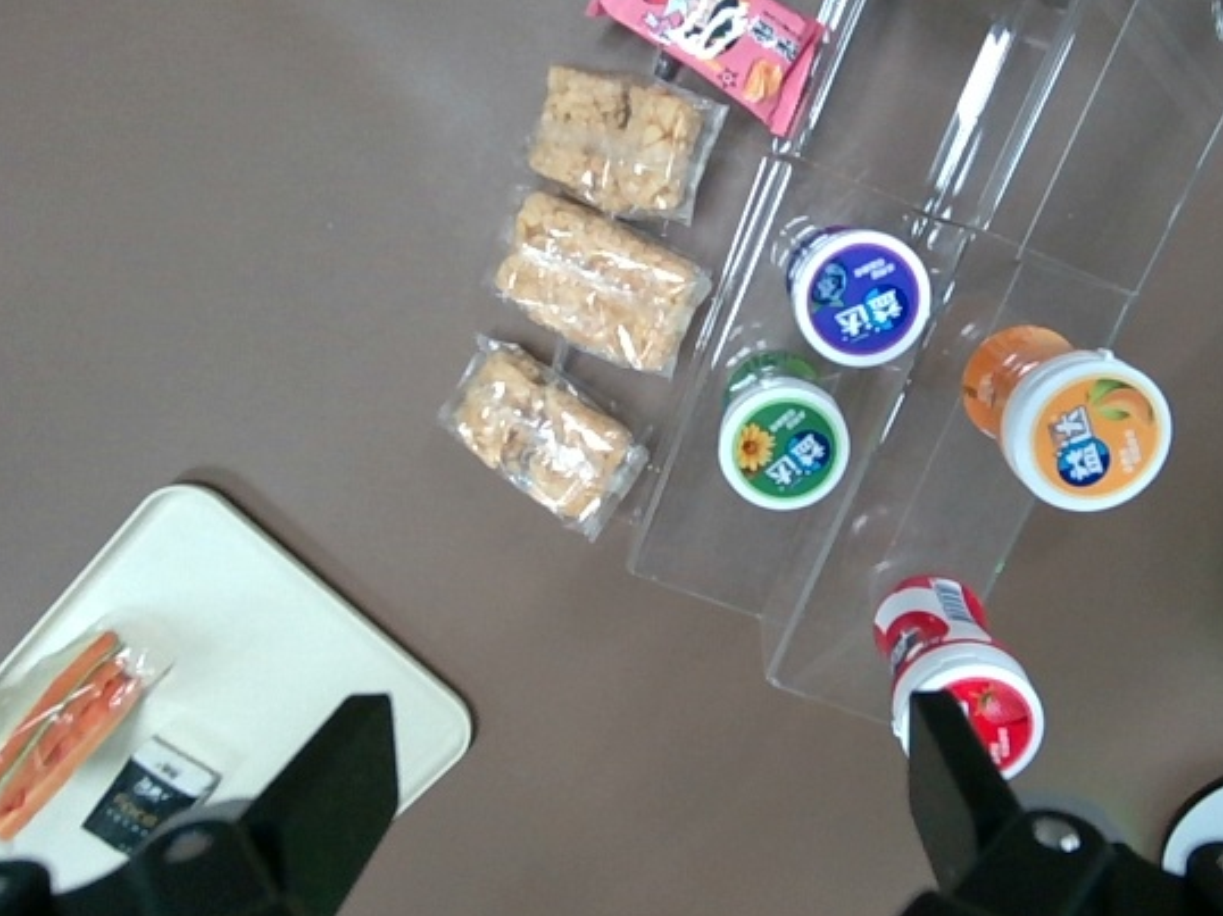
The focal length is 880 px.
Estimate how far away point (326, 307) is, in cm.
53.3
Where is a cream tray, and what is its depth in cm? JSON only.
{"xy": [228, 648], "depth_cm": 59.1}
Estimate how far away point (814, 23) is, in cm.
43.2
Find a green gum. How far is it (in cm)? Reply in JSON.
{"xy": [783, 446], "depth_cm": 36.4}
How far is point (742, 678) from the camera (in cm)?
58.4
